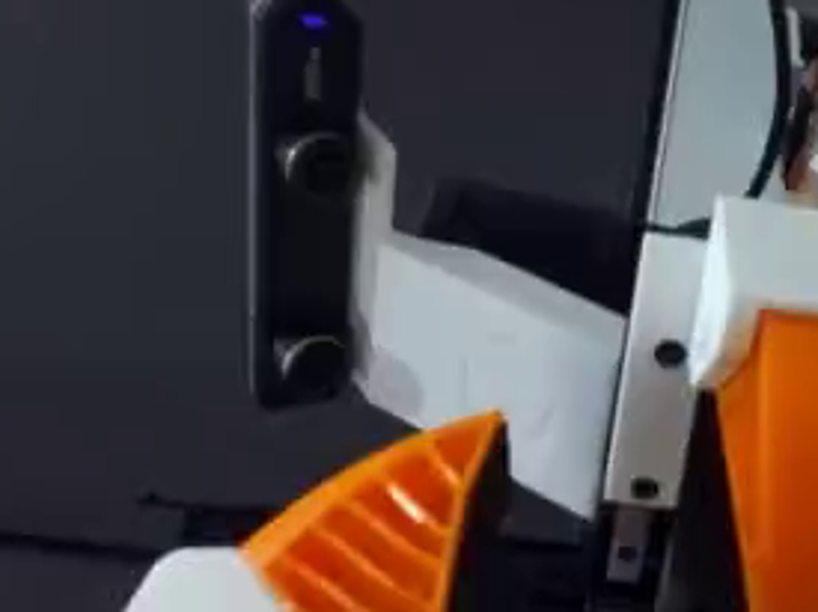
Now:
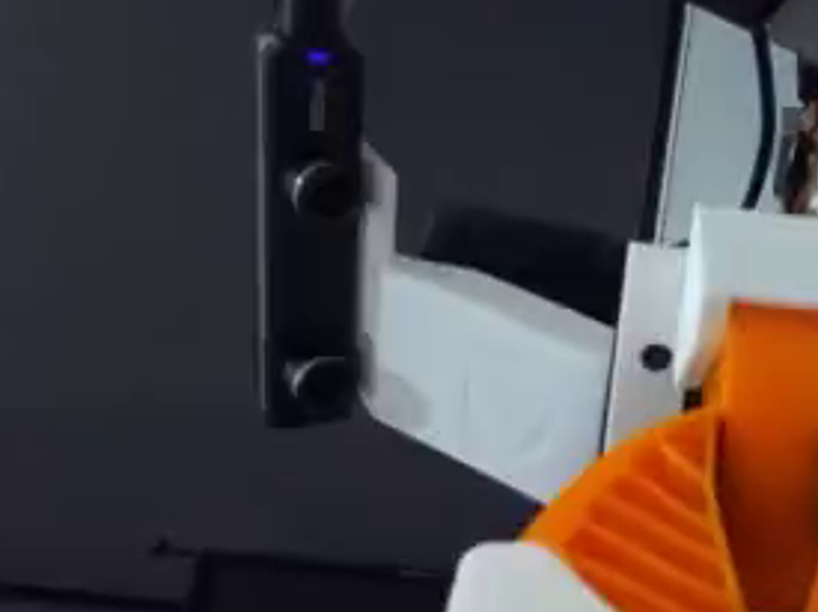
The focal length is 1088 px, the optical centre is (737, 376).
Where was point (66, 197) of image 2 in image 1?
[53, 142]
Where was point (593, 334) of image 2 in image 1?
[601, 323]
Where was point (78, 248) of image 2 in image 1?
[65, 194]
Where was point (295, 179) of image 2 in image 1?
[289, 151]
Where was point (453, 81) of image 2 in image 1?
[448, 31]
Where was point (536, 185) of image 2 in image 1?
[532, 139]
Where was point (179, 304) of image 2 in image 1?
[168, 253]
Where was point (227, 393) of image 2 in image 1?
[216, 345]
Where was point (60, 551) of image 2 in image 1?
[48, 500]
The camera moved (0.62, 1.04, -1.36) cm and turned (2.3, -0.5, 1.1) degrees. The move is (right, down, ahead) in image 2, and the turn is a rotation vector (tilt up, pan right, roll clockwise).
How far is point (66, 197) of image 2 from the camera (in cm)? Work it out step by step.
Same point in image 1: (53, 142)
Lens distortion: small
Corrected for the turn = (53, 142) rotated by (-2.3, 0.5, -1.1) degrees = (67, 201)
Disparity in y = 201 - 197 = 4 px, too small to triangulate
Depth by eye ≈ 239.6 cm
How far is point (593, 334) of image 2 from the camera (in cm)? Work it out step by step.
Same point in image 1: (601, 323)
Lens distortion: small
Corrected for the turn = (601, 323) rotated by (-2.3, 0.5, -1.1) degrees = (610, 369)
Disparity in y = 369 - 334 = 35 px
Pixels from centre = 369 - 376 = -7 px
Depth = (focal length × move down - pixels from centre × move ahead) / disparity = (1088 × 1.04 - (-7) × (-1.36)) / 35 = (1131.52 - 9.52) / 35 = 1122 / 35 = 32.1 cm
